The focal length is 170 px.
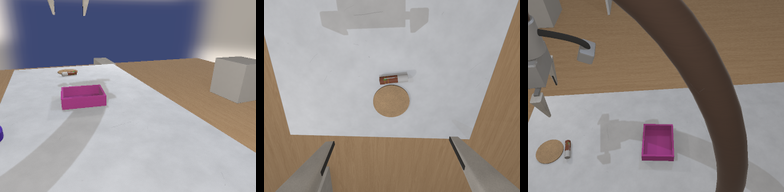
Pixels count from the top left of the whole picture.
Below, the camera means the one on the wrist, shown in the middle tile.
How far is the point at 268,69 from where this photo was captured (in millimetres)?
1285

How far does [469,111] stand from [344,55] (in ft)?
1.13

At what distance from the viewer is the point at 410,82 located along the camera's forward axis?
0.41m

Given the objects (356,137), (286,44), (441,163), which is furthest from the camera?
(441,163)

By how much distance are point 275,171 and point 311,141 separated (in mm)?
593

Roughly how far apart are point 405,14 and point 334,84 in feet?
0.73

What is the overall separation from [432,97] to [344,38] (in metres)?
0.25

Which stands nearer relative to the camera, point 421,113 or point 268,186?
point 421,113

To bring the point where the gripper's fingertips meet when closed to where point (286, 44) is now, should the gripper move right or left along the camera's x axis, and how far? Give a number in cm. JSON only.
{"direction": "left", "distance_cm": 22.3}

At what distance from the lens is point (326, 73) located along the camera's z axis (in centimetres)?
39.4

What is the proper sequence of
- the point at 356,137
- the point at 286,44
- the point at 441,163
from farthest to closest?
the point at 441,163
the point at 356,137
the point at 286,44

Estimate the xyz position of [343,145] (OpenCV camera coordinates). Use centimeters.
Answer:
(-46.9, 48.0, 165.6)

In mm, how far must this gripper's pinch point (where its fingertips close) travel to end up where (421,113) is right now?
301

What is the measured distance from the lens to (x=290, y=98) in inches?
16.50

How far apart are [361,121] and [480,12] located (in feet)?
1.21

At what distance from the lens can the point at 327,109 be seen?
17.21 inches

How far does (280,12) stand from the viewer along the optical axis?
1.094 ft

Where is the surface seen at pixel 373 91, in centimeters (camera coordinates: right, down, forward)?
(-4.5, -1.0, 41.9)

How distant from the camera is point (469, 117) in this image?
465mm

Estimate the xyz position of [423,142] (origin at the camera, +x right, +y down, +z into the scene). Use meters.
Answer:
(0.310, 0.450, 1.672)

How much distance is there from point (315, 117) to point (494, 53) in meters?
0.46

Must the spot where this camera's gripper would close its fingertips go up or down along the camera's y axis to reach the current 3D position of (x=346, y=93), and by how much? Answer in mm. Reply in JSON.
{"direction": "up", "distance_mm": 48}

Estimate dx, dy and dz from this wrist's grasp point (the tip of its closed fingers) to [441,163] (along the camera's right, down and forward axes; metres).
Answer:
(0.524, 0.677, 1.657)

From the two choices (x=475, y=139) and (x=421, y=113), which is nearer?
(x=421, y=113)

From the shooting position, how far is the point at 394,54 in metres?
0.38

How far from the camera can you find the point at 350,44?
366 mm
